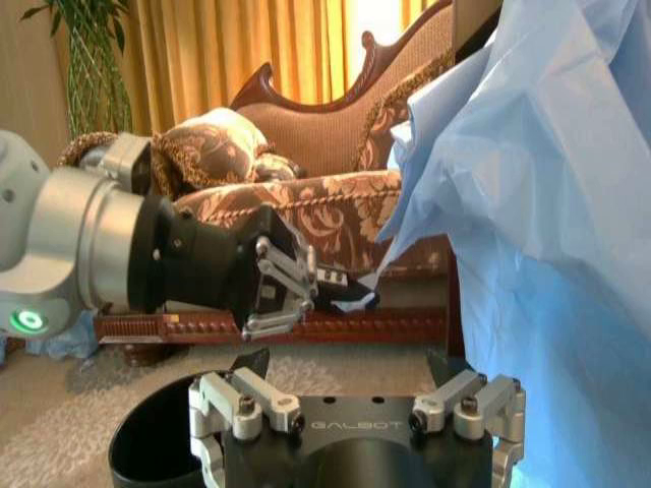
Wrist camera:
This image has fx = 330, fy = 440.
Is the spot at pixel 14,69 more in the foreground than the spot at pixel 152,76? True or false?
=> true
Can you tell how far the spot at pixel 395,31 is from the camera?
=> ~2.27m
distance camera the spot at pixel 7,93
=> ~2.08m
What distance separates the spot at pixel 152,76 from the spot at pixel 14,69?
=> ~0.81m
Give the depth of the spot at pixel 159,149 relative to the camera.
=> ~1.13m
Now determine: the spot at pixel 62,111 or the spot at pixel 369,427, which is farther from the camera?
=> the spot at pixel 62,111
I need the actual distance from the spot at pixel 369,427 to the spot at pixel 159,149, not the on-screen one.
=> ~1.21m
